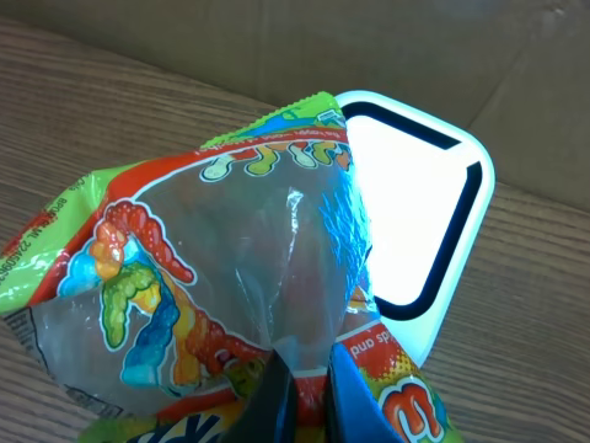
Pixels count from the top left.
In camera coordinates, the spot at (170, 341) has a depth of 10.1 centimeters.
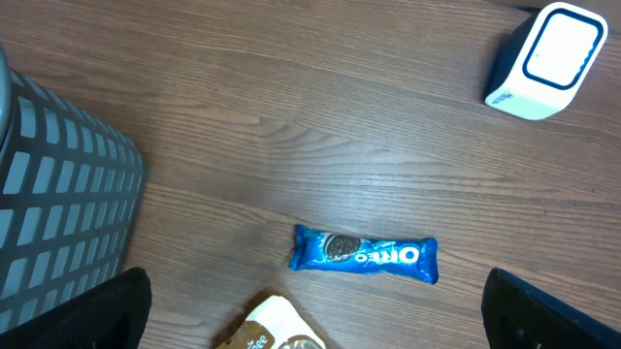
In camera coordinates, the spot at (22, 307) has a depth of 22.5 centimeters.
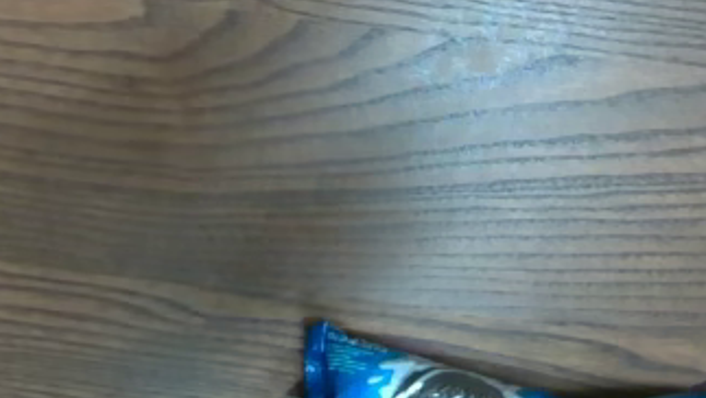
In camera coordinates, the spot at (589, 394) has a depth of 32.8 centimeters.
